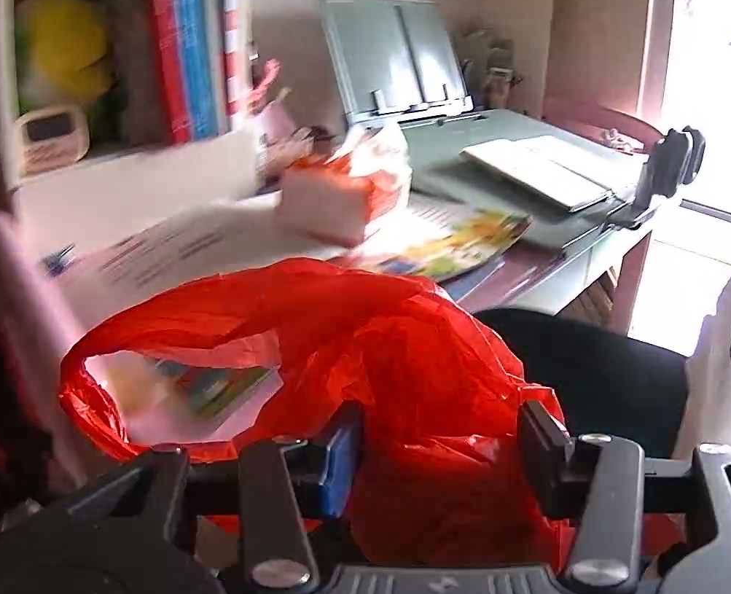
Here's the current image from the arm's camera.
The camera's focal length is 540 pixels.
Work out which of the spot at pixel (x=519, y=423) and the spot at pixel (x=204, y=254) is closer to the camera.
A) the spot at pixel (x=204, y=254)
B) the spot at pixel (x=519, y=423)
B) the spot at pixel (x=519, y=423)
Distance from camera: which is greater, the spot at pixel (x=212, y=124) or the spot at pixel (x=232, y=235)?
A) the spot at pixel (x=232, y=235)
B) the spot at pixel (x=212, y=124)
B) the spot at pixel (x=212, y=124)
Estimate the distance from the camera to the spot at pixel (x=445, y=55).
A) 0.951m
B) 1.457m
A) 0.951m
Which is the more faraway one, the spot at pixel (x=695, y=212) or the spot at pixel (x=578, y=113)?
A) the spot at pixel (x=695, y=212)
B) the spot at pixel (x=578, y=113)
A) the spot at pixel (x=695, y=212)
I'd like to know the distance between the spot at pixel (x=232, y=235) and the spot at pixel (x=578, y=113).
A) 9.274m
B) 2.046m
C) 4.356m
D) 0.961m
D) 0.961m
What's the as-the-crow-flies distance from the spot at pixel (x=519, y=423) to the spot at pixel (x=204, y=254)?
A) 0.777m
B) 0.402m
B) 0.402m
